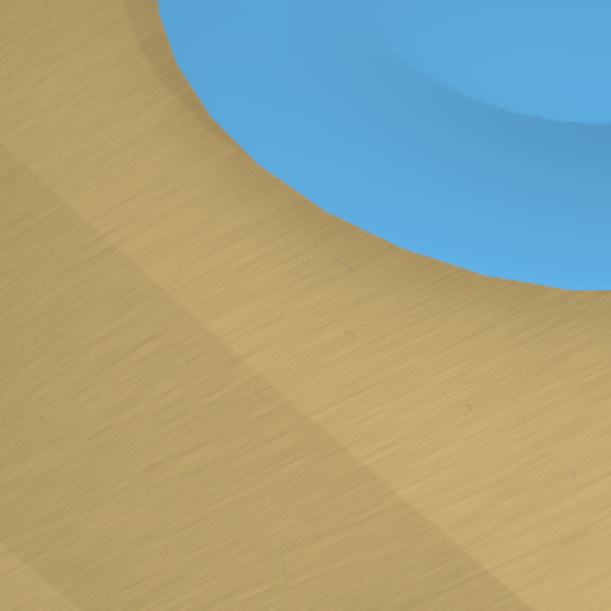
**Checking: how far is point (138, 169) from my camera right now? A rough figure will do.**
About 7 in.

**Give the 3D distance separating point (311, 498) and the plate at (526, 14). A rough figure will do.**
About 6 in.

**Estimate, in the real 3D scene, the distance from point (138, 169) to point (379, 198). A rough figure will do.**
About 3 in.

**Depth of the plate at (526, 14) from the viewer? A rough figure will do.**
About 6 in.

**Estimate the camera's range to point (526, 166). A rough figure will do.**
About 6 in.

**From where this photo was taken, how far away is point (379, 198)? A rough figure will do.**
About 6 in.

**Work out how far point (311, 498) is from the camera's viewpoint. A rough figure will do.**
About 6 in.

